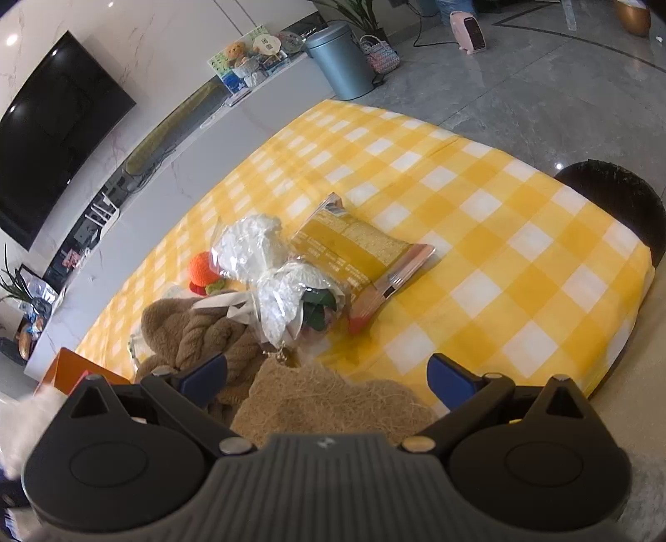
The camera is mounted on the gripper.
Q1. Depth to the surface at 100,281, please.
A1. 149.6 cm

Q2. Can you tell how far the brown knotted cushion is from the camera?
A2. 21.5 cm

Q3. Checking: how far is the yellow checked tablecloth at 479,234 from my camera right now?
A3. 22.4 cm

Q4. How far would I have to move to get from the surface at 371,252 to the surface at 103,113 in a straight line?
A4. 168.6 cm

